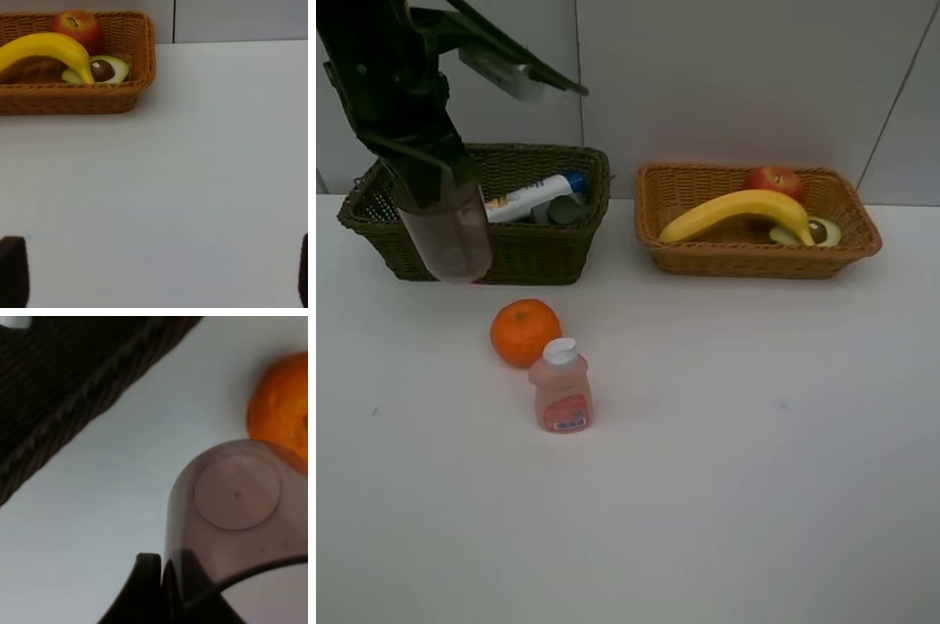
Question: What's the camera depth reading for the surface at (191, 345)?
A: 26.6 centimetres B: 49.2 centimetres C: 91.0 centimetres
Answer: A

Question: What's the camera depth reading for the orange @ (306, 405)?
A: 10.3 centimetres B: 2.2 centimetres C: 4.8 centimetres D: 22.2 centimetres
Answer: D

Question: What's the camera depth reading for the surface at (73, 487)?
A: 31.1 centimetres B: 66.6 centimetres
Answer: A

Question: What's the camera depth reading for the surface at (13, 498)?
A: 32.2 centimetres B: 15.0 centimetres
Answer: A

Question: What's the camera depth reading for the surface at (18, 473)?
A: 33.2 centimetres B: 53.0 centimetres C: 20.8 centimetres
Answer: C

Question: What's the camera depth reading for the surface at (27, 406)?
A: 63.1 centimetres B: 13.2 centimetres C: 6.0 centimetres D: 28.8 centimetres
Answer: D

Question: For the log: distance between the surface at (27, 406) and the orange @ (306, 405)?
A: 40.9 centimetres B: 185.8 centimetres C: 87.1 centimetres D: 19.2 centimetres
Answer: D

